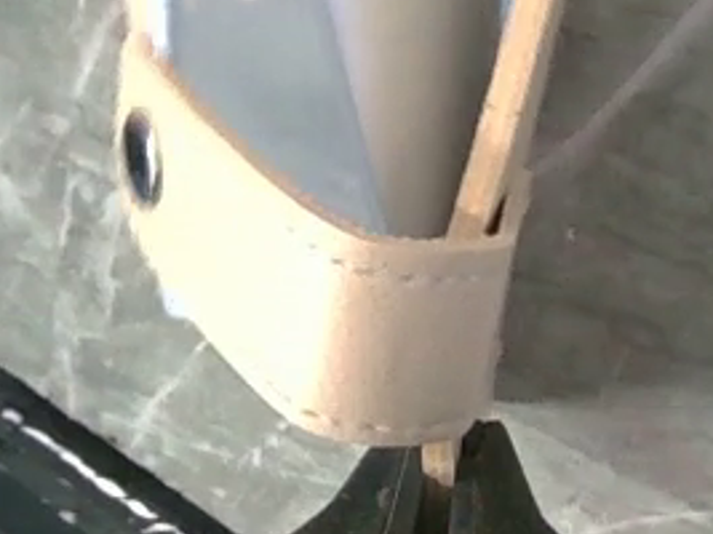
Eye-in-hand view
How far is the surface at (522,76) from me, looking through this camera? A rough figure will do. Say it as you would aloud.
one hundred nine millimetres
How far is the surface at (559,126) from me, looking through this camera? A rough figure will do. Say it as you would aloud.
one hundred eighty-three millimetres
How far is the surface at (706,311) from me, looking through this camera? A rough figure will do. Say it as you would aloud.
one hundred seventy-eight millimetres
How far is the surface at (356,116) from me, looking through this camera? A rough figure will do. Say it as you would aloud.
one hundred nineteen millimetres
